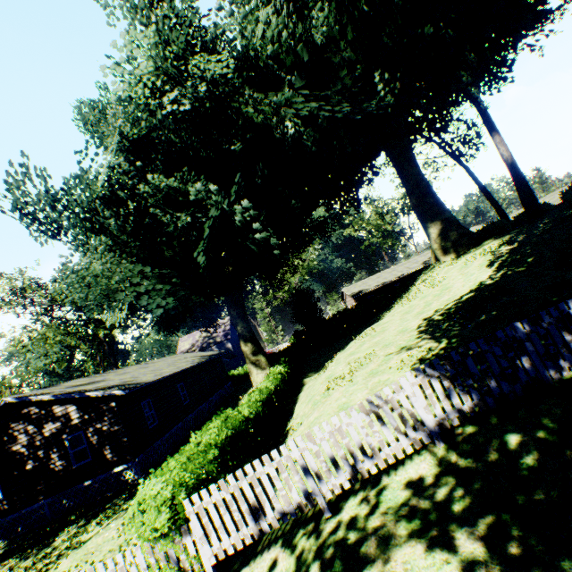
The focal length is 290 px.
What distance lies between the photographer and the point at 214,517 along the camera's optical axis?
18.0 ft

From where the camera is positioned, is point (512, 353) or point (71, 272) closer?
point (512, 353)

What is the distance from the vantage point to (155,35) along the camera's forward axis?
1236cm

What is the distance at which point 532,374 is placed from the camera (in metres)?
5.48

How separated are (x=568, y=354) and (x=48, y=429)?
2147cm

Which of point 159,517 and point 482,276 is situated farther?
point 482,276

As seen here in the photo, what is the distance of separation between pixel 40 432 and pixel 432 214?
88.4 ft

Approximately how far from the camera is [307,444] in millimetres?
5586

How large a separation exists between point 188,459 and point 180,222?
10.3m

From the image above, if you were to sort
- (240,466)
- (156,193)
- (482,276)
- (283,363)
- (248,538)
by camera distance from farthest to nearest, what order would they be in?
(283,363) → (156,193) → (482,276) → (240,466) → (248,538)

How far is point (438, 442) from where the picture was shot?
5426 millimetres

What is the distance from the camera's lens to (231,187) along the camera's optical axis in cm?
1788

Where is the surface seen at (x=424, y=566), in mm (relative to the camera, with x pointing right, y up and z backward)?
(1846, -3747, -3824)

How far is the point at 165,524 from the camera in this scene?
5438 millimetres

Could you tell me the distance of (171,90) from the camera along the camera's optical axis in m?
13.6

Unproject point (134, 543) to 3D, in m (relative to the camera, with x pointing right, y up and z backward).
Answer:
(-4.55, -7.75, -8.59)

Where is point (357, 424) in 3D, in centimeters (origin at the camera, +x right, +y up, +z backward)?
(140, -268, -555)

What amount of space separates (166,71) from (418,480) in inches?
677

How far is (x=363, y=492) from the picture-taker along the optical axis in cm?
566

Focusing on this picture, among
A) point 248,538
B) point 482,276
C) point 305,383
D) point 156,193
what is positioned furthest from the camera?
point 305,383

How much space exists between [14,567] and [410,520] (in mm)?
15378

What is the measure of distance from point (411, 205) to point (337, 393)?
52.7 feet

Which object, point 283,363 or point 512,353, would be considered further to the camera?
point 283,363
